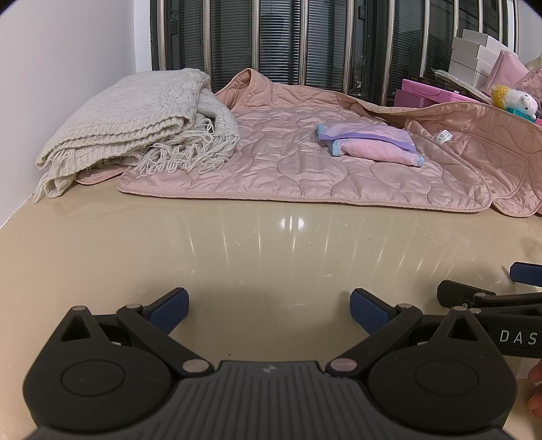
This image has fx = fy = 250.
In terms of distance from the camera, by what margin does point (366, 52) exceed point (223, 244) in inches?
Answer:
about 17.2 inches
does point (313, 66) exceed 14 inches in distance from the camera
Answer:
yes
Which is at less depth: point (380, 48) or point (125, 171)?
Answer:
point (125, 171)
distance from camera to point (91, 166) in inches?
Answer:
about 11.5 inches
